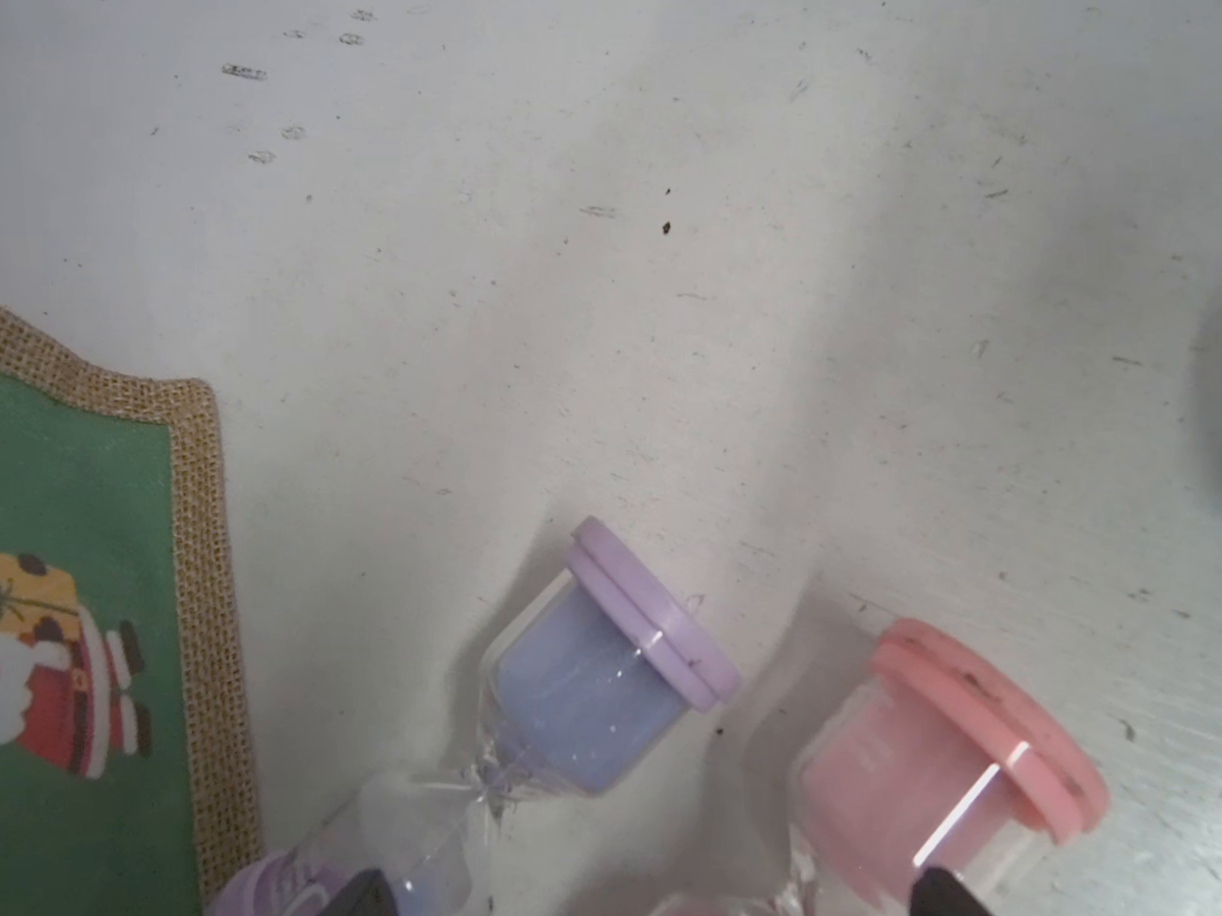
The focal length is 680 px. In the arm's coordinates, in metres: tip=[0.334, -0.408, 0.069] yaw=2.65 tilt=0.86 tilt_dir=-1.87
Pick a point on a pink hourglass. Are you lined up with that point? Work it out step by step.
Pink hourglass: at (917, 775)
Spot straight below the gripper: (658, 836)
Error right in the picture ~ 0.048 m
Error up in the picture ~ 0.012 m
Picture right, in the arm's axes = (cos(yaw), sin(yaw)) = (cos(2.65), sin(2.65)) = (-0.882, 0.472)
Picture up, in the arm's axes = (-sin(yaw), cos(yaw)) = (-0.472, -0.882)
Move = error right * picture right + error up * picture up = 0.048 * (-0.882, 0.472) + 0.012 * (-0.472, -0.882) = (-0.048, 0.012) m
Goal = tip + move = (0.334, -0.408) + (-0.048, 0.012) = (0.286, -0.396) m
Length of the move = sqrt((-0.048)**2 + 0.012**2) = 0.049 m
Lined up (within 0.02 m)? 0.049 >= 0.02, so no
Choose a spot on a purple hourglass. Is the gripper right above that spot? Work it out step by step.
Purple hourglass: at (592, 681)
Spot straight below the gripper: (658, 836)
Error right in the picture ~ -0.007 m
Error up in the picture ~ 0.027 m
Picture right, in the arm's axes = (cos(yaw), sin(yaw)) = (cos(2.65), sin(2.65)) = (-0.882, 0.472)
Picture up, in the arm's axes = (-sin(yaw), cos(yaw)) = (-0.472, -0.882)
Move = error right * picture right + error up * picture up = -0.007 * (-0.882, 0.472) + 0.027 * (-0.472, -0.882) = (-0.007, -0.027) m
Goal = tip + move = (0.334, -0.408) + (-0.007, -0.027) = (0.327, -0.435) m
Length of the move = sqrt((-0.007)**2 + (-0.027)**2) = 0.028 m
Lined up (within 0.02 m)? 0.028 >= 0.02, so no
